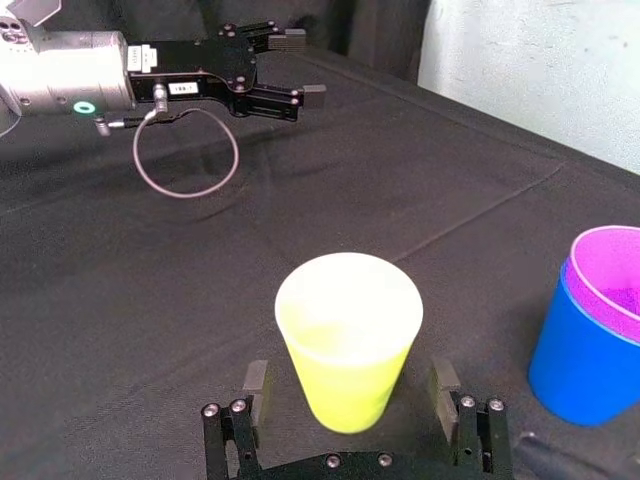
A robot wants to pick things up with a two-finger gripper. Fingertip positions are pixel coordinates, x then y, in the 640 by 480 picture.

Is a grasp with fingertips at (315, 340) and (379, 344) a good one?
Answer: No

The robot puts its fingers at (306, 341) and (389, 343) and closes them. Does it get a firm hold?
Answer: No

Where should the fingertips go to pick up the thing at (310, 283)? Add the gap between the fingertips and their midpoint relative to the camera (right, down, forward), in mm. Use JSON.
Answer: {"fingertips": [[260, 340], [436, 345]], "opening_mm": 85, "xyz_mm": [11, 47, 190]}

